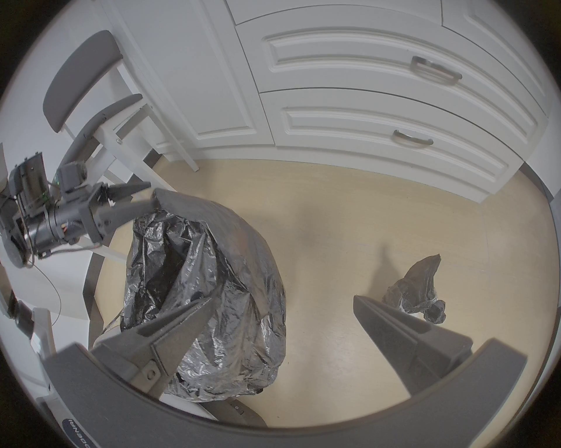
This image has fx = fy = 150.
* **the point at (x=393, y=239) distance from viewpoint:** 34.6 cm
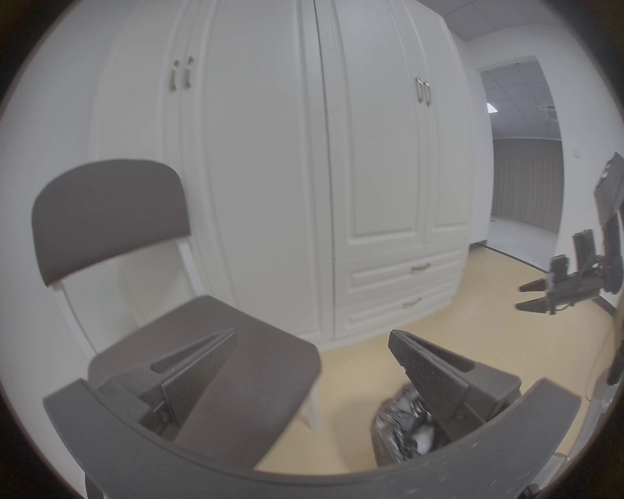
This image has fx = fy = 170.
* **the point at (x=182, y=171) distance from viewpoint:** 35.2 cm
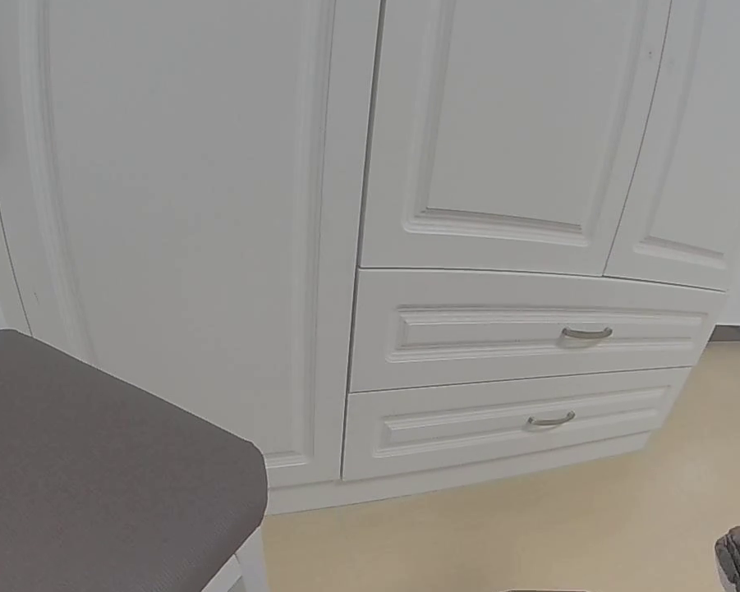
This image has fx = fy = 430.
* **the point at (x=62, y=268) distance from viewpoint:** 41.7 cm
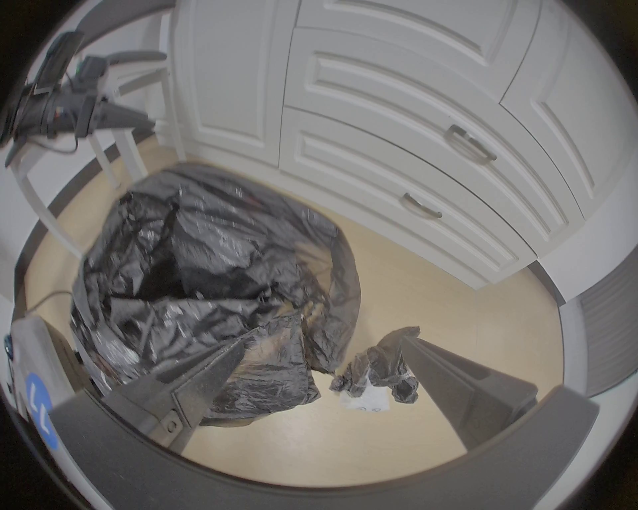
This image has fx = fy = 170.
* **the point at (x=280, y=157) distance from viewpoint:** 43.8 cm
